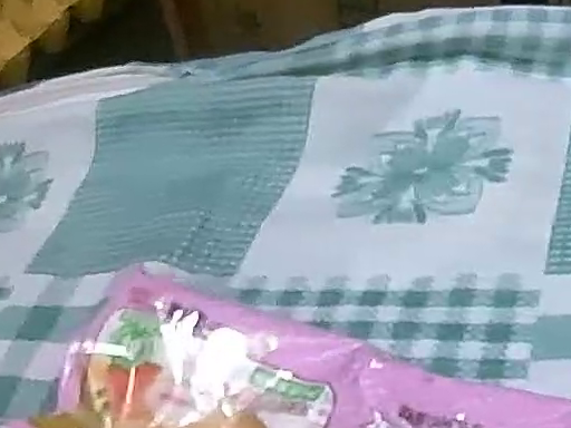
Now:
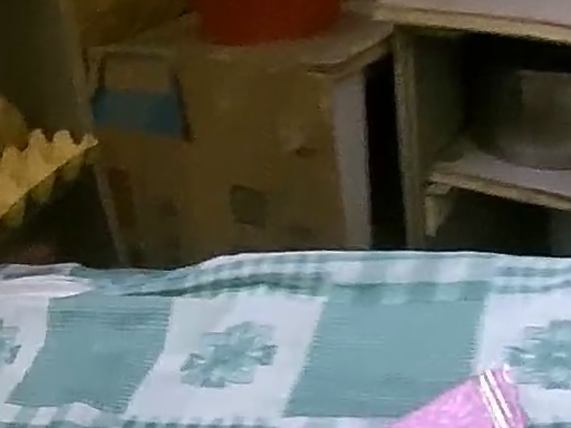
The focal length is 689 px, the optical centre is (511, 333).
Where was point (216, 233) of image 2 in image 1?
hidden
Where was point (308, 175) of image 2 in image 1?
out of view
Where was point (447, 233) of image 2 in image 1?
out of view
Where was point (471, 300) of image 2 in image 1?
out of view
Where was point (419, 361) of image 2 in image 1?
out of view
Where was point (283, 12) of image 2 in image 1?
out of view
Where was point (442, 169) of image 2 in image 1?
out of view
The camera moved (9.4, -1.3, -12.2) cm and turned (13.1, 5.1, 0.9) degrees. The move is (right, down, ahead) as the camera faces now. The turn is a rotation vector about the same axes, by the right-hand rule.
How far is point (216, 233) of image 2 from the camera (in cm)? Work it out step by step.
Match in image 1: hidden, so can't triangulate
Estimated depth ≈ 69.4 cm
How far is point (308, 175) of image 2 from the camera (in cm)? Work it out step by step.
Match in image 1: out of view, so can't triangulate
Estimated depth ≈ 59.9 cm
